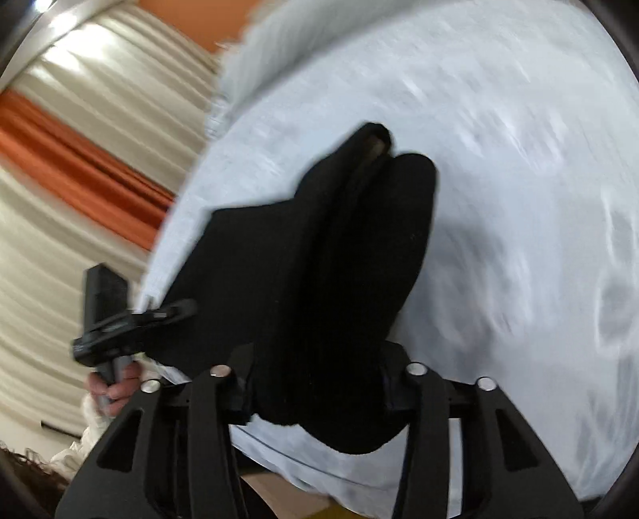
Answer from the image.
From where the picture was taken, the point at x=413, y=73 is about 27.6 centimetres away.
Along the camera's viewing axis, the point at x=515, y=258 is 12.6 centimetres out.
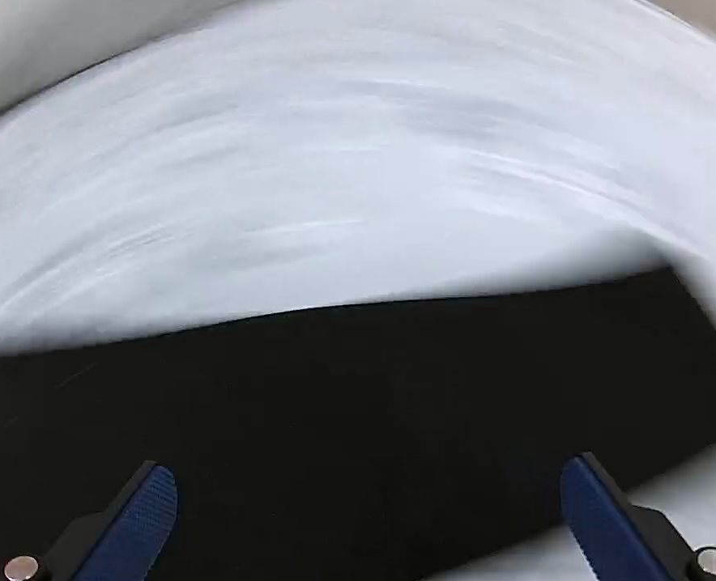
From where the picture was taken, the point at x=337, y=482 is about 20.0 centimetres away.
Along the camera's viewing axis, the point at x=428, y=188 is 33.5 centimetres out.
